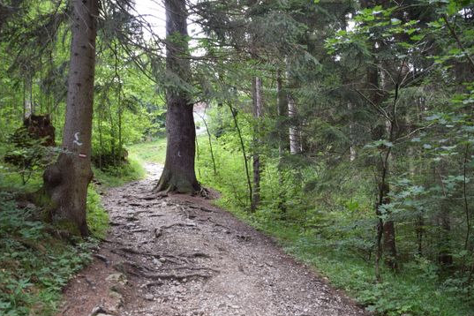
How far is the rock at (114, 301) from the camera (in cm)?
480.1
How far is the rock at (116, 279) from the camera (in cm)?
546.5
